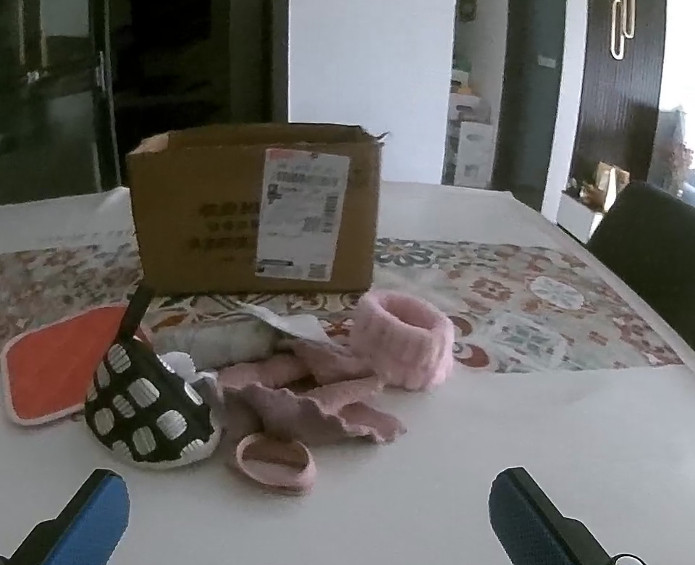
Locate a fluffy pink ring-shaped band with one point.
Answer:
(403, 340)

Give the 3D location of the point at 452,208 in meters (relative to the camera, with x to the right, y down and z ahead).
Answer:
(0.182, -0.131, 0.759)

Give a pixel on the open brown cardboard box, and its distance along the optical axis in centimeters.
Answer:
(255,210), 40.5 centimeters

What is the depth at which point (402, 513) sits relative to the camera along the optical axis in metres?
0.233

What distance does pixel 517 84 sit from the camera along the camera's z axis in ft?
10.941

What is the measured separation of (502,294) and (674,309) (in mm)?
274

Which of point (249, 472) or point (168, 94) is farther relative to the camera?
point (168, 94)

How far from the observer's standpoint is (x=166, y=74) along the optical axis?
1570mm

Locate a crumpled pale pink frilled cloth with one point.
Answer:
(309,398)

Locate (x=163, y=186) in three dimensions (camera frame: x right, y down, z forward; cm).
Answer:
(-16.7, -9.3, 38.2)

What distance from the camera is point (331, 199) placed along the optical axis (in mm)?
409

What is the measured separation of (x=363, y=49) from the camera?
1.474m

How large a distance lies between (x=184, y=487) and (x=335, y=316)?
8.80 inches

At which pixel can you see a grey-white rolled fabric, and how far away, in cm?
(215,344), 31.1 cm

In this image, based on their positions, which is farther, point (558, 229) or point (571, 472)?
point (558, 229)

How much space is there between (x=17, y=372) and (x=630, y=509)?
0.498m

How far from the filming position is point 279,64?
4.813 feet

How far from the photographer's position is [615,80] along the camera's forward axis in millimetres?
2253

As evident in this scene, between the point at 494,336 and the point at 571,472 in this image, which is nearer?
the point at 571,472

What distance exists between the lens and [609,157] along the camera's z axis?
8.190ft

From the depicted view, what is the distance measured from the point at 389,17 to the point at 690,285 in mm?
1377
